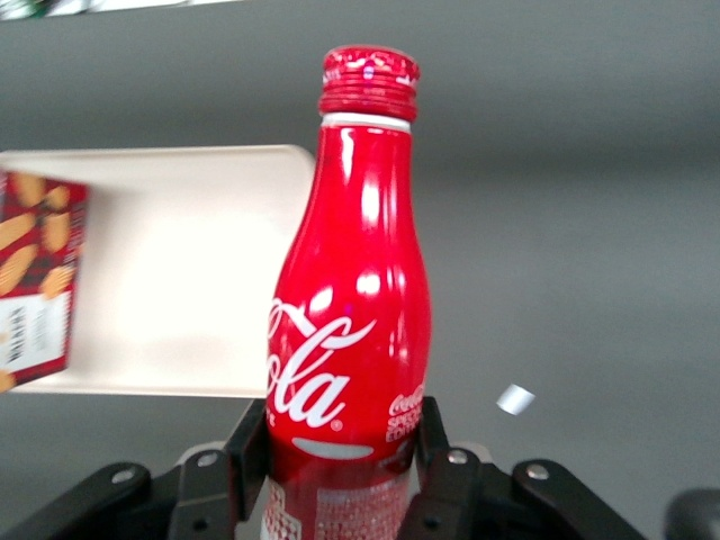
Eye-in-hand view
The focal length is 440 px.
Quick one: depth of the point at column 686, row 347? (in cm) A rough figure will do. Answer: 40 cm
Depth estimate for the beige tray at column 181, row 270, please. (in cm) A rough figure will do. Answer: 45 cm
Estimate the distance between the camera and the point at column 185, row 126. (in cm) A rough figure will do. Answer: 45 cm
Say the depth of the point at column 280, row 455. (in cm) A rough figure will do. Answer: 13 cm
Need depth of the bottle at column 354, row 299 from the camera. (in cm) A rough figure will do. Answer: 11 cm
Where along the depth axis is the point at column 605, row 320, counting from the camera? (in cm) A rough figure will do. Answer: 41 cm
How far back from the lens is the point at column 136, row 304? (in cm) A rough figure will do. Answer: 46 cm
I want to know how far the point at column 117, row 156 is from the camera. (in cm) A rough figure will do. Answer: 46 cm
